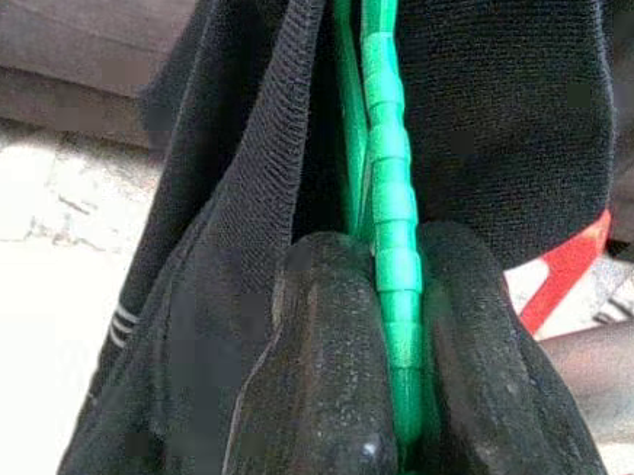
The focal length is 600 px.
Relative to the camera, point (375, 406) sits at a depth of 6cm.
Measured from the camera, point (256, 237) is 11cm away.
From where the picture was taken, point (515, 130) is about 12cm away.
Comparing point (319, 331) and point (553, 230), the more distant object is point (553, 230).
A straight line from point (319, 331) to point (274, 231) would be 4cm long.
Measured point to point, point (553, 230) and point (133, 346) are 12cm apart.
